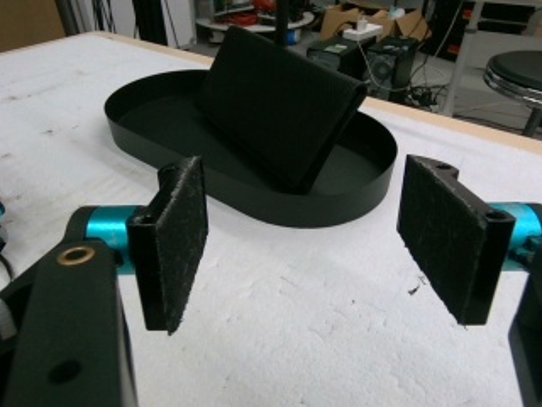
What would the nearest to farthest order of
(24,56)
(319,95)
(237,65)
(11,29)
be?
(319,95) → (237,65) → (24,56) → (11,29)

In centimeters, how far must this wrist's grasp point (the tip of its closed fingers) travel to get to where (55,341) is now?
7.4

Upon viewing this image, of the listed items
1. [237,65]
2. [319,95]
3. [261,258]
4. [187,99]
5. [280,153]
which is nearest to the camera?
[261,258]

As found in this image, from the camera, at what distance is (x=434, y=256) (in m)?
0.094

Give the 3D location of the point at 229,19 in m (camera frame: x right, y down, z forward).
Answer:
(-0.322, -1.433, 2.861)

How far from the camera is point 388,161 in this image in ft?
1.025

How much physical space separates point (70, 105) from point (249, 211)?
0.296 meters

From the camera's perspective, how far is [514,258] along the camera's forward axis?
81 millimetres

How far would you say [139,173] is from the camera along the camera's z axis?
320 millimetres

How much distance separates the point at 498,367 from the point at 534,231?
14.3cm

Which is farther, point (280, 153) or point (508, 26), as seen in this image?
point (508, 26)

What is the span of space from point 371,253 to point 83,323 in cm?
21.5

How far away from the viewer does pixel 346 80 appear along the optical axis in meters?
0.265

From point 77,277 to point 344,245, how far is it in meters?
0.208

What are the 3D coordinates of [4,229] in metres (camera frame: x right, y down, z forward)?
(-0.175, 0.017, 0.241)

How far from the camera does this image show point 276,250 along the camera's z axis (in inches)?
9.84

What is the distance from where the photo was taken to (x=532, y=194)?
298 millimetres

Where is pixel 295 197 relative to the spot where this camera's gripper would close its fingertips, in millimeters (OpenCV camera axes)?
(7, -10, 136)

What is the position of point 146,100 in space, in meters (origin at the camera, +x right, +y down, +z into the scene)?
(-0.143, -0.118, 0.424)

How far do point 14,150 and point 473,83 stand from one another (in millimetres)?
2417

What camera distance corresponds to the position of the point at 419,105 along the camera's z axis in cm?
190.2

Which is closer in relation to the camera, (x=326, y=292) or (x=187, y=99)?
(x=326, y=292)

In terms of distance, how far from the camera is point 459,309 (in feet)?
0.273

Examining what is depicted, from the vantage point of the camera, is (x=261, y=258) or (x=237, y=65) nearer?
(x=261, y=258)

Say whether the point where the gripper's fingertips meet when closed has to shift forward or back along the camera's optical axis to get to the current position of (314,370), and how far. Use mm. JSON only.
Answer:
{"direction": "forward", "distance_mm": 72}

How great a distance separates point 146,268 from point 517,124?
2.126m

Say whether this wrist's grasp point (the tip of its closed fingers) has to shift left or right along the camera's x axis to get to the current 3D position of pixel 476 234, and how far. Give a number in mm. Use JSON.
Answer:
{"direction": "right", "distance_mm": 33}
